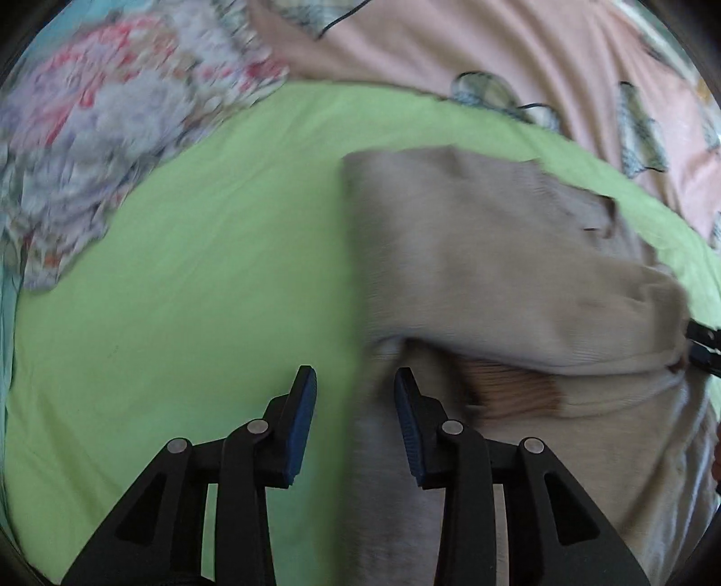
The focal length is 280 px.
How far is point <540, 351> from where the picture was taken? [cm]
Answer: Roughly 12.1 cm.
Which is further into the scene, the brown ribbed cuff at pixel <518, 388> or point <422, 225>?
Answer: Point <422, 225> is further away.
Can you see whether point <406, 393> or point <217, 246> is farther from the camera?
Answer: Point <217, 246> is further.
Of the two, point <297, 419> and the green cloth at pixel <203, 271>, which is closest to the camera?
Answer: Point <297, 419> sits closer.
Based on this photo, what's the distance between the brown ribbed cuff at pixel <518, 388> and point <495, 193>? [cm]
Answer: That's roughly 16.8 cm.
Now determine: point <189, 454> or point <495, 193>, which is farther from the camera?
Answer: That would be point <495, 193>.
